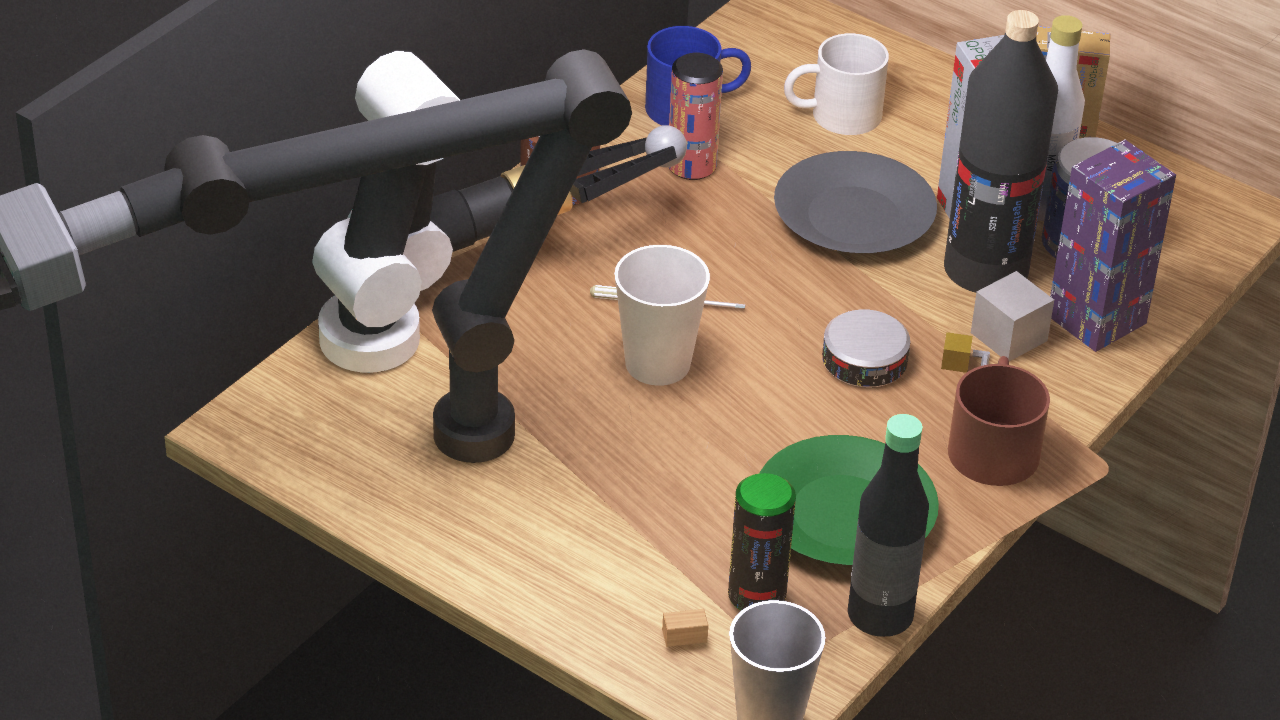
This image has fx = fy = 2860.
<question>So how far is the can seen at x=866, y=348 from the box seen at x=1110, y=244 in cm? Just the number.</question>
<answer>26</answer>
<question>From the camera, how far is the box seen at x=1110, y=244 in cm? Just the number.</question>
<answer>277</answer>
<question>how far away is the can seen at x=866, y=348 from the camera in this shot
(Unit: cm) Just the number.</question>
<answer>280</answer>
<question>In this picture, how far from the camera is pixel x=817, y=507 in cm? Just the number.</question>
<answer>268</answer>
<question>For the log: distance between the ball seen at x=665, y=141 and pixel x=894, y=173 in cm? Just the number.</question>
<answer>29</answer>
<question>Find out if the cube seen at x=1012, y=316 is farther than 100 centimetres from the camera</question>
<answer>Yes.</answer>
